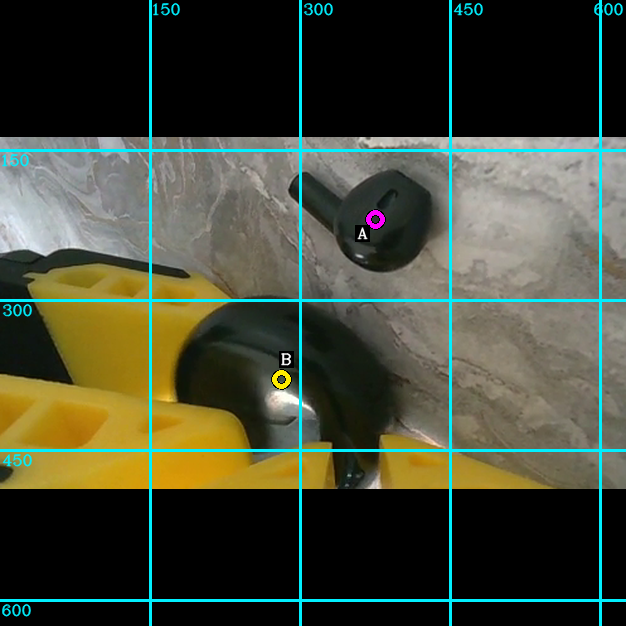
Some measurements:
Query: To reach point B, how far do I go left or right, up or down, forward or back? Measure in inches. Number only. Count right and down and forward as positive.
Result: (-0.6, -0.5, 0.3)
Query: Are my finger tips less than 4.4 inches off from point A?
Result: yes
